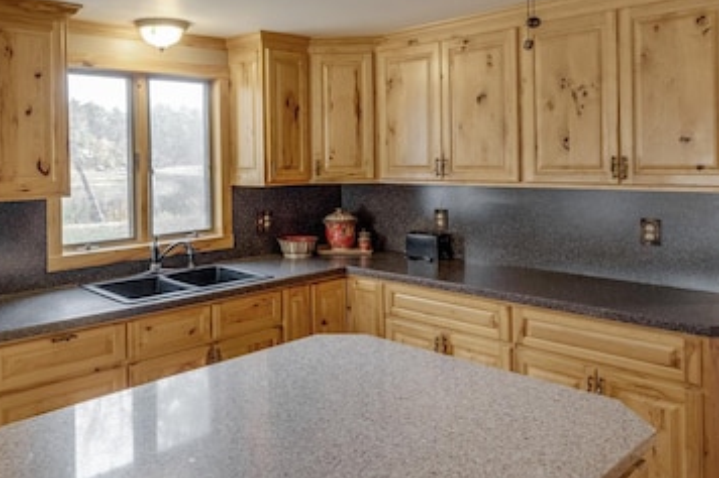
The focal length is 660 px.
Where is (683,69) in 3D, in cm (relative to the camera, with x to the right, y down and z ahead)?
(126, -67, 285)

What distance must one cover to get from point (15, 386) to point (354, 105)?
2.40m

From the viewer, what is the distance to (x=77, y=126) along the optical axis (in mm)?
3140

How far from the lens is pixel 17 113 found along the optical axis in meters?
2.60

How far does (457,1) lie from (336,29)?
0.74m

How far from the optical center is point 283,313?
3.38 metres

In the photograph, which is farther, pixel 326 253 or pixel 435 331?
pixel 326 253

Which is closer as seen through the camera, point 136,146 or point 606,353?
point 606,353

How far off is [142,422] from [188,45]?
8.41ft

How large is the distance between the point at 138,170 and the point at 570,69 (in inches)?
85.2

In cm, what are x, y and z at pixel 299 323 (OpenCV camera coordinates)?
(-33, 44, 347)

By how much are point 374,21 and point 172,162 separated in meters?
1.32

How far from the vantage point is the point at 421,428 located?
156 centimetres

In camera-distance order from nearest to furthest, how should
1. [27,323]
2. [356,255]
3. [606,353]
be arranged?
[27,323], [606,353], [356,255]

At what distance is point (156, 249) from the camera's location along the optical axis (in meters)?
3.36

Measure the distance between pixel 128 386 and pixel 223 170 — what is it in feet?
4.91

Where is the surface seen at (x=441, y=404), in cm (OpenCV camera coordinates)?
(20, 42, 172)

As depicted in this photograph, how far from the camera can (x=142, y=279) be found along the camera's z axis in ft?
10.7

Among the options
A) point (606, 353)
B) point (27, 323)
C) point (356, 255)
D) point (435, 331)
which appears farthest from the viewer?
point (356, 255)

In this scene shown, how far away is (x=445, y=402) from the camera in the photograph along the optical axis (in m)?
1.74

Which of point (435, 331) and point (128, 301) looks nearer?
point (128, 301)

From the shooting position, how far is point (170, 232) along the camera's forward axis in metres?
3.59

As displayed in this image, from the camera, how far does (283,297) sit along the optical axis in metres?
3.38
